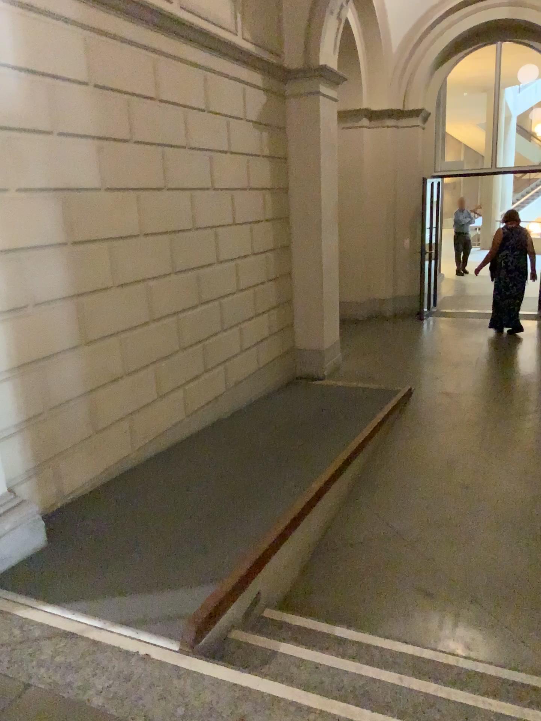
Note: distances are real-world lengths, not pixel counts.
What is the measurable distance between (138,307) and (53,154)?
1.09m

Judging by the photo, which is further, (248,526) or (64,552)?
(248,526)

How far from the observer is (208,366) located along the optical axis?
4.77 meters

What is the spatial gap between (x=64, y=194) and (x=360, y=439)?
2516mm

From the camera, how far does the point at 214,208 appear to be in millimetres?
4684

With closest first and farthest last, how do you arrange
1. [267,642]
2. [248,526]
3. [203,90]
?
[267,642], [248,526], [203,90]

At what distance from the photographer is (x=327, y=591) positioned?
119 inches

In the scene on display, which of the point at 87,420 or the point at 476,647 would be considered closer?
the point at 476,647

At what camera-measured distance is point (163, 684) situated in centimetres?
198

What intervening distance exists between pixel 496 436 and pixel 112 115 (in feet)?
11.9

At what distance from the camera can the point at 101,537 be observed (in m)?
2.94

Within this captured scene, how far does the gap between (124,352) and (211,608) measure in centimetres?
192

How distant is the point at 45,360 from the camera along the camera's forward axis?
3.13m

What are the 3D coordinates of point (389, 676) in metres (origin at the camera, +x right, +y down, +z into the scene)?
(0.42, 1.14, 2.15)

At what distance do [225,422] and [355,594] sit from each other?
6.96ft

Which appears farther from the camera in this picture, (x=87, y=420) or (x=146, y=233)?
(x=146, y=233)

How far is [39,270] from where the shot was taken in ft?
10.0

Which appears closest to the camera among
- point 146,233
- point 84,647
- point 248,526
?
point 84,647

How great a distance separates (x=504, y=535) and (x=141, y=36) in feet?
12.2

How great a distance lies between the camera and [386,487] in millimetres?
4066

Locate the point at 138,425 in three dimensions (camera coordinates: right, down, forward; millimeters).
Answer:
(-882, 442, 3965)

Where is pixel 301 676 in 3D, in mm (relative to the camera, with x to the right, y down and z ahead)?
(105, 1113, 2105)

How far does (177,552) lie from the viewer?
2797 millimetres
